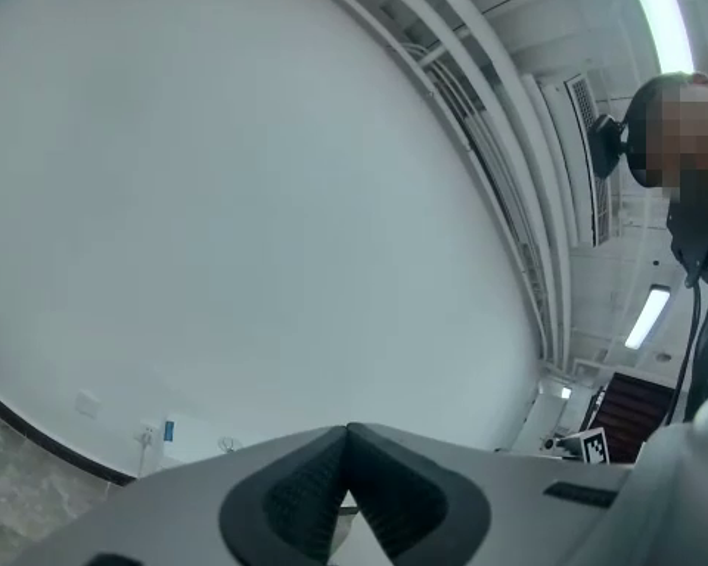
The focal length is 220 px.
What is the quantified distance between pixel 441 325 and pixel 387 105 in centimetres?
142.0

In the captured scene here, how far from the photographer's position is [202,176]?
0.684 m

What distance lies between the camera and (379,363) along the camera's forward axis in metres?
1.194

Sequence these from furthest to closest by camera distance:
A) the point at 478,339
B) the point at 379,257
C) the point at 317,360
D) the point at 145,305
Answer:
the point at 478,339 > the point at 379,257 > the point at 317,360 > the point at 145,305

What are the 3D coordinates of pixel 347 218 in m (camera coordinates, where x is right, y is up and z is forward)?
(-0.030, 0.298, 1.023)

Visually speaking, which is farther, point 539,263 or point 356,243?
point 539,263

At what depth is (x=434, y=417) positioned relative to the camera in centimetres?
155.8

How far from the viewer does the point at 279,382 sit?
0.889 meters

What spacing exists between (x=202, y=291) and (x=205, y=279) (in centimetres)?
4.4

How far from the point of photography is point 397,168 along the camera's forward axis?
1171 mm

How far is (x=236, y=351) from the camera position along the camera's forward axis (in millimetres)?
791

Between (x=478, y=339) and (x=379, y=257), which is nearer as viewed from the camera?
(x=379, y=257)

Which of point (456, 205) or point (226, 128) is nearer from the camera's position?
point (226, 128)

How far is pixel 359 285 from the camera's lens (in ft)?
3.554

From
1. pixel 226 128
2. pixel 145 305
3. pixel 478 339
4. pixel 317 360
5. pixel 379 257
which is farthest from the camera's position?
pixel 478 339

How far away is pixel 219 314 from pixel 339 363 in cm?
60.3

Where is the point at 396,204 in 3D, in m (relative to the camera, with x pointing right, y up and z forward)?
(0.225, 0.429, 1.178)

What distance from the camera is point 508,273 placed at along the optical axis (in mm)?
2064

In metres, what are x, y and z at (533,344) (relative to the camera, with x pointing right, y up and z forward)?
(2.913, -0.914, 2.948)

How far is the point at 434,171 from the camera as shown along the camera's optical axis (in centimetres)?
134.0

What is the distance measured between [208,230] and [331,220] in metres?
0.501

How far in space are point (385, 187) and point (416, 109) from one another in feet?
2.166

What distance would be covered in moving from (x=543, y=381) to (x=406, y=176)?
562.7 cm
